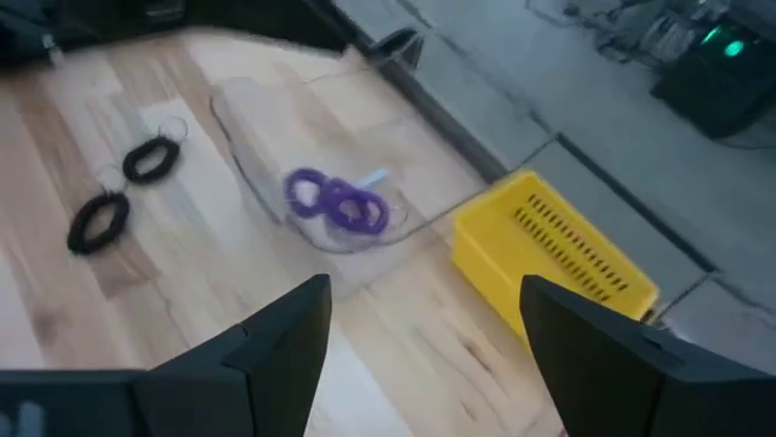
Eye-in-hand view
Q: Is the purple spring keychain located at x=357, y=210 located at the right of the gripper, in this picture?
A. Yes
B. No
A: B
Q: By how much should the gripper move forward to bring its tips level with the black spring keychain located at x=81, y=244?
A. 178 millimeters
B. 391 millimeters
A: A
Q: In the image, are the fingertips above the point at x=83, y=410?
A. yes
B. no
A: A
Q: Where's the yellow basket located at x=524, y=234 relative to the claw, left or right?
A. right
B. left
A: A
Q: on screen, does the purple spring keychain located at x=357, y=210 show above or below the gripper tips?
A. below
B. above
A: B
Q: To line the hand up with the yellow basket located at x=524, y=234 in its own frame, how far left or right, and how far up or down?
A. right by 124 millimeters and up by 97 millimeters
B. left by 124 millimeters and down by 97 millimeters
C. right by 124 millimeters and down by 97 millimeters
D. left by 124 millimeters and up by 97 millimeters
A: C
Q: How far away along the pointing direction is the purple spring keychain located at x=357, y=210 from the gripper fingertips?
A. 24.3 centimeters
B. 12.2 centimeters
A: A
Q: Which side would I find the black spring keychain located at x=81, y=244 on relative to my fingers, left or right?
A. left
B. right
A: A
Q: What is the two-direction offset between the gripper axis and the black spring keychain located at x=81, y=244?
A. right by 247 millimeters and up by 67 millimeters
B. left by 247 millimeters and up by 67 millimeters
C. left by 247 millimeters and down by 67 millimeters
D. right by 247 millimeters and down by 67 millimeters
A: C
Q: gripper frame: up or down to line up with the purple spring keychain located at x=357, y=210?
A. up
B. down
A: B
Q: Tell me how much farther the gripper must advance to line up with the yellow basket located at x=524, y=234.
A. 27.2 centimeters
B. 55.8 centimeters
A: A
